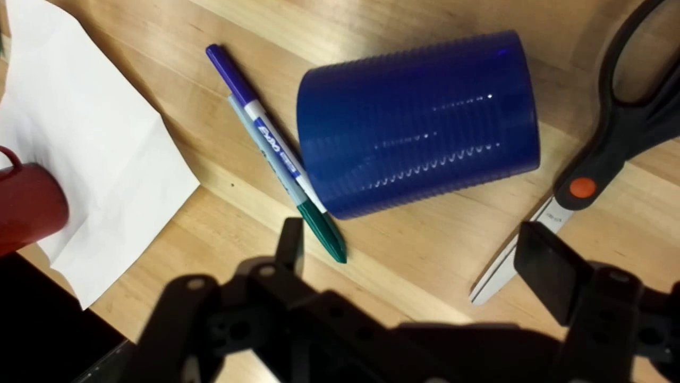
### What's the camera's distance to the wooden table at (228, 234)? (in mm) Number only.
327

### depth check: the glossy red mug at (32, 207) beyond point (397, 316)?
Yes

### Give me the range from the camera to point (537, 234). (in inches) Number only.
5.7

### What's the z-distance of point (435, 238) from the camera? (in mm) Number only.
251

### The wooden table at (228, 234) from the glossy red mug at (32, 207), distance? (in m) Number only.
0.212

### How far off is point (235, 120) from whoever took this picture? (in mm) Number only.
282

